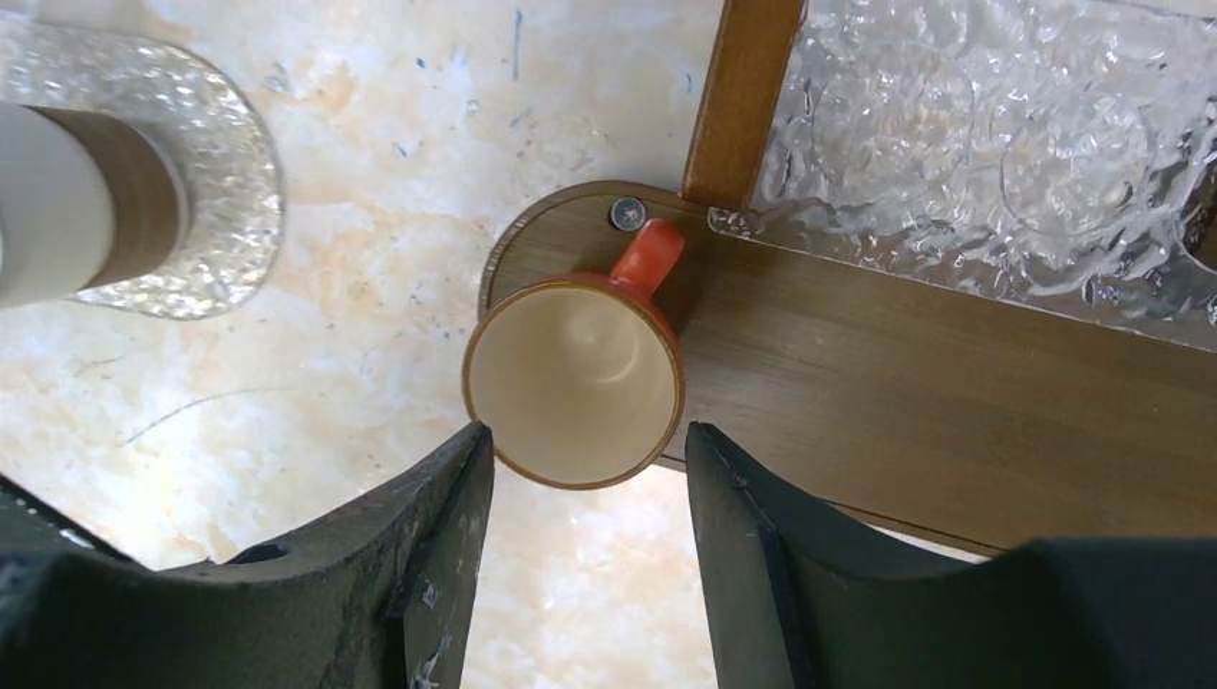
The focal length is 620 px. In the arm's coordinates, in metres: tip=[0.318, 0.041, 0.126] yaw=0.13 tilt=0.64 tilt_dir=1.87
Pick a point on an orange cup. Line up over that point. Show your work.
Orange cup: pixel (571, 373)
Spot straight below the gripper: (608, 394)
Error right in the image: about -0.010 m
Error up in the image: about 0.005 m
Image right, in the arm's axes = (cos(yaw), sin(yaw)) = (cos(0.13), sin(0.13)) = (0.992, 0.130)
Image up, in the arm's axes = (-sin(yaw), cos(yaw)) = (-0.130, 0.992)
Move = error right * image right + error up * image up = -0.010 * (0.992, 0.130) + 0.005 * (-0.130, 0.992) = (-0.011, 0.004) m
Goal = tip + move = (0.318, 0.041) + (-0.011, 0.004) = (0.307, 0.045) m
Distance to move = sqrt((-0.011)^2 + 0.004^2) = 0.012 m
Lined up before the move (within 0.02 m)? 0.012 < 0.02, so yes
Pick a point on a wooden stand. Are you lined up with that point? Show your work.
Wooden stand: pixel (990, 422)
Spot straight below the gripper: (608, 394)
Error right in the image: about 0.131 m
Error up in the image: about -0.022 m
Image right, in the arm's axes = (cos(yaw), sin(yaw)) = (cos(0.13), sin(0.13)) = (0.992, 0.130)
Image up, in the arm's axes = (-sin(yaw), cos(yaw)) = (-0.130, 0.992)
Move = error right * image right + error up * image up = 0.131 * (0.992, 0.130) + (-0.022) * (-0.130, 0.992) = (0.133, -0.005) m
Goal = tip + move = (0.318, 0.041) + (0.133, -0.005) = (0.451, 0.036) m
Distance to move = sqrt(0.133^2 + (-0.005)^2) = 0.133 m
Lined up (within 0.02 m)? 0.133 >= 0.02, so no
